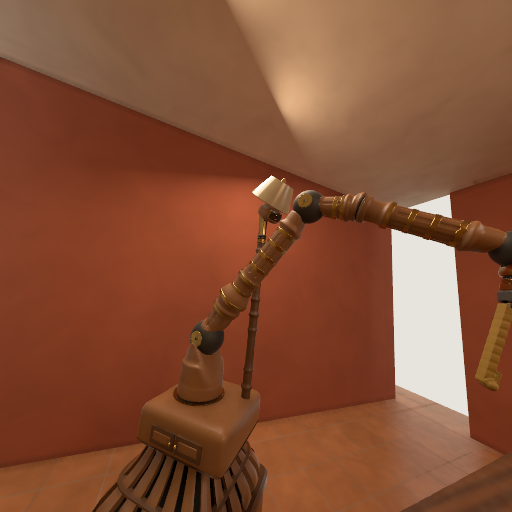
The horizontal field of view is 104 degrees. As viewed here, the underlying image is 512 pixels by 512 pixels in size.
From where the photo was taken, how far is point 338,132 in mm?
1716

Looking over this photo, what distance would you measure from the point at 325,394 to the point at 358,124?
8.613 feet

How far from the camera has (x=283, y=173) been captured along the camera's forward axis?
2.30m

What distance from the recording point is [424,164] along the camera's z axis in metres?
1.98

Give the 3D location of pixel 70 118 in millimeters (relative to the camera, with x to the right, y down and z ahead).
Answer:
(-1413, -1047, 1513)

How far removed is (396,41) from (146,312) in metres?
2.35

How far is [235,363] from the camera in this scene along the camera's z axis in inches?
70.57

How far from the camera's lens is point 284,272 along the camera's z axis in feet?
6.99

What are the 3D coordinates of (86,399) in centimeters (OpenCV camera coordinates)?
(-115.0, 97.4, 134.8)

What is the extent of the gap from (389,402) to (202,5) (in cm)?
393.7

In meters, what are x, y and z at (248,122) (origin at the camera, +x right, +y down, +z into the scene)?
(-0.065, -1.150, 1.712)

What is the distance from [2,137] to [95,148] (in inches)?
19.85

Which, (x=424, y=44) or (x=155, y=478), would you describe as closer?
(x=155, y=478)

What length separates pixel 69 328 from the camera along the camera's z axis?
1.36m

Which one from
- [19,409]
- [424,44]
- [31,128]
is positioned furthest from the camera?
[31,128]

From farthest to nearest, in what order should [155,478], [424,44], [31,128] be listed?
[31,128], [424,44], [155,478]

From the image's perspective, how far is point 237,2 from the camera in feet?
3.31

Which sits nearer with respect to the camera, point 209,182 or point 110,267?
point 110,267

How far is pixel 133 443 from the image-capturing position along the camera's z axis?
4.664 feet

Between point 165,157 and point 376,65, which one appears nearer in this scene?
point 376,65

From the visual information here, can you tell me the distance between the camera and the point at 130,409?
143.9 cm

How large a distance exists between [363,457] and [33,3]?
3.61m

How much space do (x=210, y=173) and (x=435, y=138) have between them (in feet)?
6.49
